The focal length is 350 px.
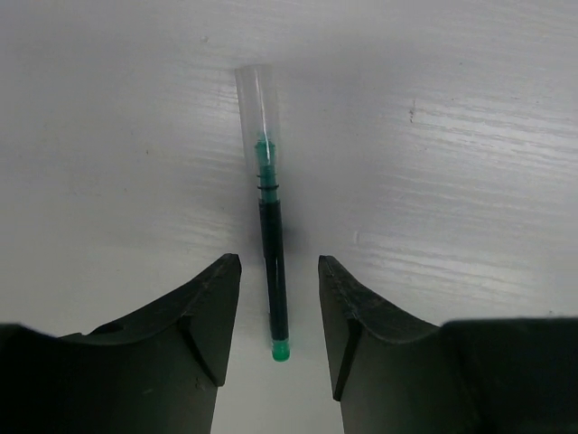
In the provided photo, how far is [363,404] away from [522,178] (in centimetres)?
13.7

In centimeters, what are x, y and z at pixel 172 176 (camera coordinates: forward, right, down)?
(15.8, -5.3, -2.0)

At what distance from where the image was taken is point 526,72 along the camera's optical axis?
14.1 centimetres

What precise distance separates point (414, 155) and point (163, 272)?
130mm

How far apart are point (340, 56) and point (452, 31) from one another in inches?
1.75

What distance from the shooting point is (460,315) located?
178 millimetres

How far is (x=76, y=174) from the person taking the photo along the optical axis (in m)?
0.158

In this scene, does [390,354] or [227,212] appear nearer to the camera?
[390,354]

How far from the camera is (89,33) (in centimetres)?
13.9

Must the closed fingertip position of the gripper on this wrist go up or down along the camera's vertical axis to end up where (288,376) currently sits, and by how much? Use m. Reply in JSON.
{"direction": "down", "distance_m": 0.068}

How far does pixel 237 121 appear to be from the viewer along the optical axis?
15.0cm

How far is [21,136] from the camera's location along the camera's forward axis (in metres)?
0.153

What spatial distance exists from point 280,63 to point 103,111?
78mm

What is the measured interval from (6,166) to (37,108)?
0.104ft

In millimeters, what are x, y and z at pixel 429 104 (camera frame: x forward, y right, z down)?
(146, 57, -49)

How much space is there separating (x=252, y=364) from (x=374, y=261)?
0.087 meters

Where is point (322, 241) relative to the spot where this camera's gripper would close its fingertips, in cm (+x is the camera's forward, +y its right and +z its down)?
(1.7, 2.1, -0.7)

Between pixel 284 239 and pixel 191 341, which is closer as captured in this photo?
pixel 191 341

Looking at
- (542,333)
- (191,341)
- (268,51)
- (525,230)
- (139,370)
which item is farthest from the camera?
(525,230)

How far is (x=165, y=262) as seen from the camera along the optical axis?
172mm

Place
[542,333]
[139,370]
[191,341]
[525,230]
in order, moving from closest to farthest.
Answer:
[542,333] < [139,370] < [191,341] < [525,230]

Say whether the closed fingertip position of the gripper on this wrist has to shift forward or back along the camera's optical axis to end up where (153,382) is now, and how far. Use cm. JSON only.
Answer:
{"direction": "back", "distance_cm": 9.0}

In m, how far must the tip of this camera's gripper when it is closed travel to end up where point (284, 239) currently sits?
0.019

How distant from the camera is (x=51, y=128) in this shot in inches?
5.97

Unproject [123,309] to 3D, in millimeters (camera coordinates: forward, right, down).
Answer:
(181, -87, 45)

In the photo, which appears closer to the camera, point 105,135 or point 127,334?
point 127,334

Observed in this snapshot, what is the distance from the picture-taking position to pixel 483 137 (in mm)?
150
